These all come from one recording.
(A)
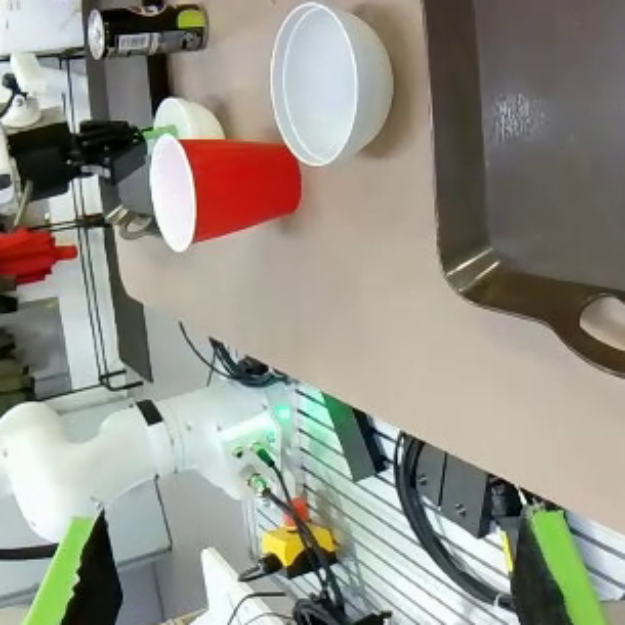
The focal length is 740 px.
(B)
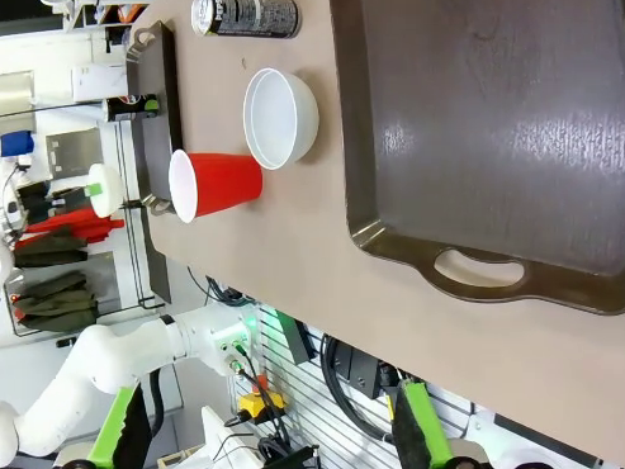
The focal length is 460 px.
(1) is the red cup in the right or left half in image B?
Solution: left
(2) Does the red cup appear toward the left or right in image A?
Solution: left
